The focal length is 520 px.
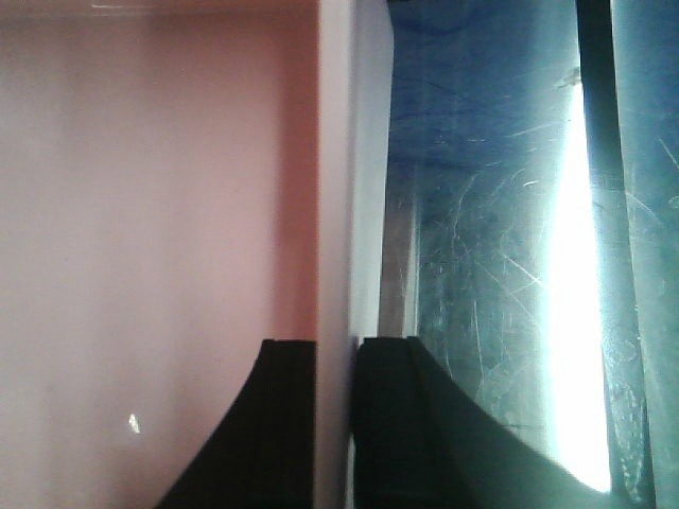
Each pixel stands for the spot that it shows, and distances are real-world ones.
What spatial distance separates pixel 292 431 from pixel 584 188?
226 millimetres

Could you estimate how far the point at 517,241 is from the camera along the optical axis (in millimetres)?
256

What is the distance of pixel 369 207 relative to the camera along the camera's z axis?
136 millimetres

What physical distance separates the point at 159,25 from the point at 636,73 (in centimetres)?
22.9

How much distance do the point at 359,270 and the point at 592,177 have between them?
190 mm

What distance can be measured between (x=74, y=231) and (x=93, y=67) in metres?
0.062

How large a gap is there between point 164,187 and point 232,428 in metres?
0.130

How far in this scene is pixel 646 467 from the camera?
0.732 ft

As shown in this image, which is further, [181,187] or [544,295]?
[544,295]

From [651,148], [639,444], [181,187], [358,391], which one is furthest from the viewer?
[651,148]

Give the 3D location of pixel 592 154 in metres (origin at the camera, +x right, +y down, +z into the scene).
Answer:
(0.127, -0.042, 0.261)

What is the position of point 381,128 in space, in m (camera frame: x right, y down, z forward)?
(0.017, -0.040, 0.193)

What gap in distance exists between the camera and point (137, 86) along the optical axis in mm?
194

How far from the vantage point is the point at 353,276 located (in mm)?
102

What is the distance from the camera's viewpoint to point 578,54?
0.274m

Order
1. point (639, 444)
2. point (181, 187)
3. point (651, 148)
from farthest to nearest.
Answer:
1. point (651, 148)
2. point (639, 444)
3. point (181, 187)

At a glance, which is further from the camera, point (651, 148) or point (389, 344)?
point (651, 148)

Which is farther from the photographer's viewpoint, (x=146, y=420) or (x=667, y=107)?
(x=667, y=107)

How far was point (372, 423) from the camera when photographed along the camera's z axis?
0.082 metres

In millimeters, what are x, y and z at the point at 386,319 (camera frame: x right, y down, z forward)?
(24, 40, 256)

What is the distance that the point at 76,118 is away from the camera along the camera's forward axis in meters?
0.197

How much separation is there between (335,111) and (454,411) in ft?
0.176

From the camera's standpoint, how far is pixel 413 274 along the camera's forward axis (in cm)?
25.9
